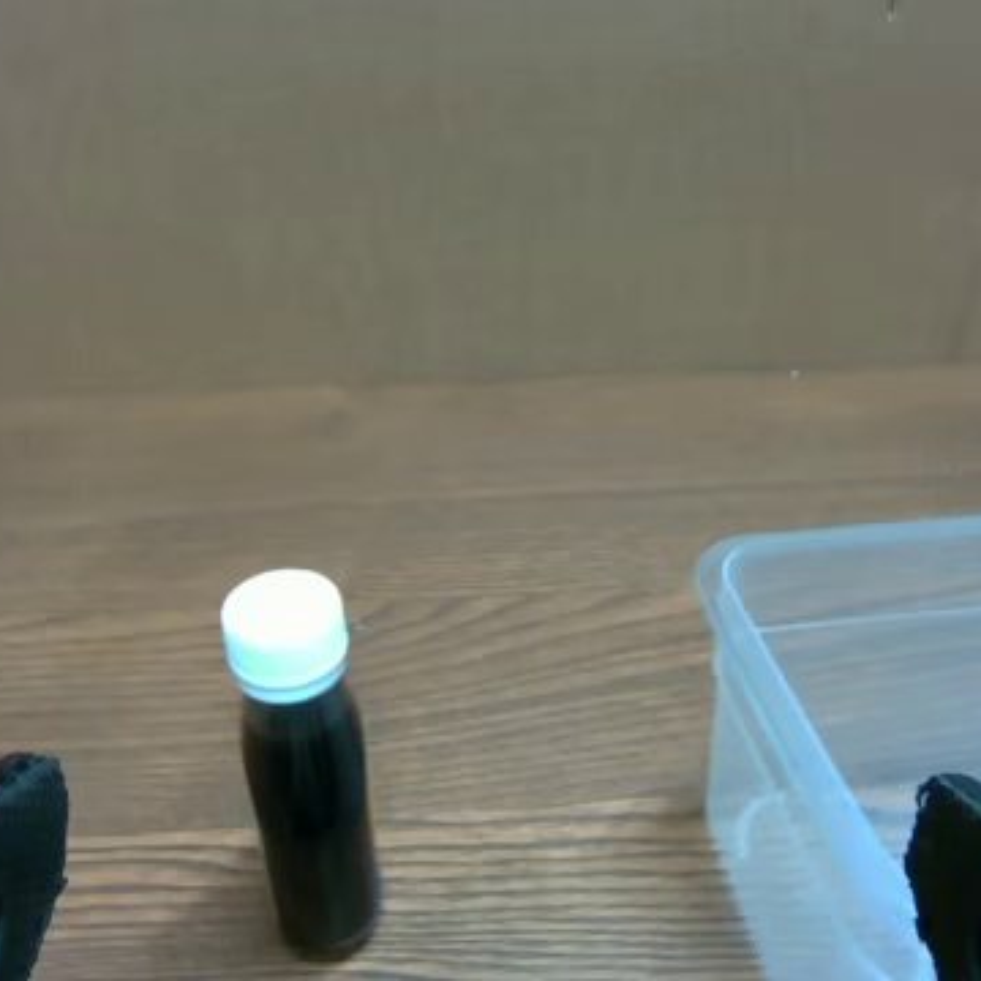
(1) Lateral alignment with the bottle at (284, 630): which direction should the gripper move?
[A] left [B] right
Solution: A
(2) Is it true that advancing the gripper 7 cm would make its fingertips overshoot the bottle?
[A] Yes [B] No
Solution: B
